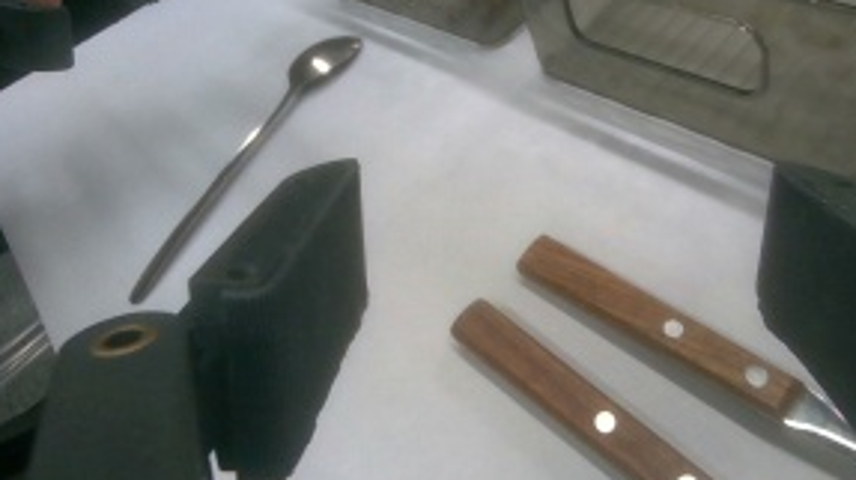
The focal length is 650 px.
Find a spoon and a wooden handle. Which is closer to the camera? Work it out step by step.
Spoon: at (320, 61), depth ≈ 36.7 cm
Wooden handle: at (487, 332), depth ≈ 21.2 cm
Compare the depths: 21.2 < 36.7
Closer to the camera: wooden handle
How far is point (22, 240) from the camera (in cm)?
33.2
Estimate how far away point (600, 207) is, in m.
0.248
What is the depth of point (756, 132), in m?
0.231
